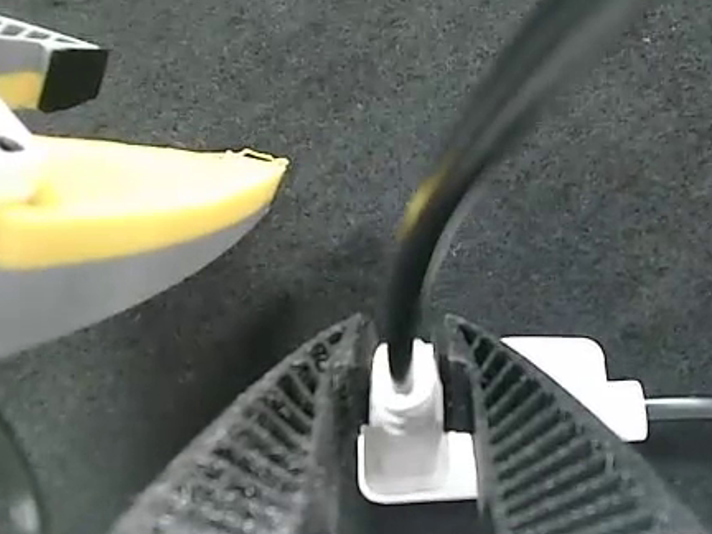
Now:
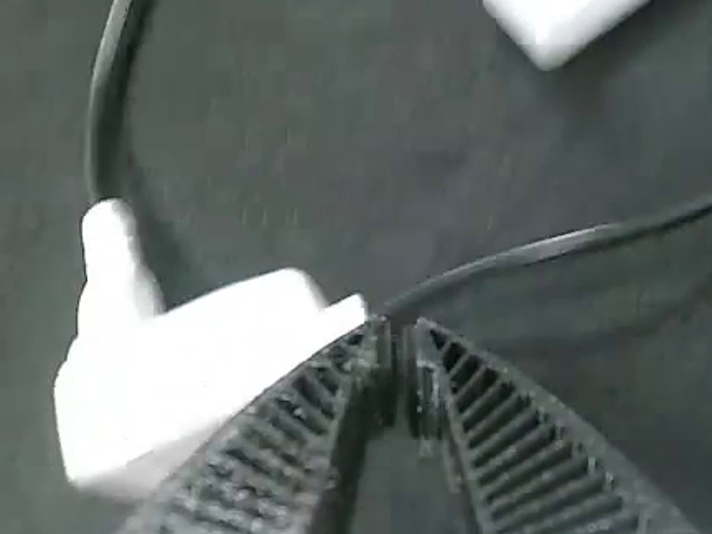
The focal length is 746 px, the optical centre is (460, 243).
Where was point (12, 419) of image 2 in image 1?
[362, 132]
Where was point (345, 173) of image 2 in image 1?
[691, 5]
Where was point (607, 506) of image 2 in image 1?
on the gripper
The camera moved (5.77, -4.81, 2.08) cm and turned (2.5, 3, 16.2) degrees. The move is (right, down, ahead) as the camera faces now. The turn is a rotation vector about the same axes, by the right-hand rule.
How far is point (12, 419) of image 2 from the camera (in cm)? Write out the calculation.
Match in image 1: (362, 132)
Lens distortion: small
With the camera's turn undone = (362, 132) rotated by (-2.5, -3, -16.2) degrees = (300, 201)
Shift in x = 300 - 12 = 288 px
Pixels from centre = 300 - 460 = -160 px
Depth = (focal length * move right - pixels from centre * move ahead) / shift = (746 * 5.77 - (-160) * 2.08) / 288 = (4304.42 - (-332.8)) / 288 = 4637.22 / 288 = 16.1 cm
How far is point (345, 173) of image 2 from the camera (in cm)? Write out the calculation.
Match in image 1: (691, 5)
Lens distortion: small
With the camera's turn undone = (691, 5) rotated by (-2.5, -3, -16.2) degrees = (578, -5)
Shift in x = 578 - 345 = 233 px
Pixels from centre = 578 - 460 = 118 px
Depth = (focal length * move right - pixels from centre * move ahead) / shift = (746 * 5.77 - 118 * 2.08) / 233 = (4304.42 - 245.44) / 233 = 4058.98 / 233 = 17.4 cm
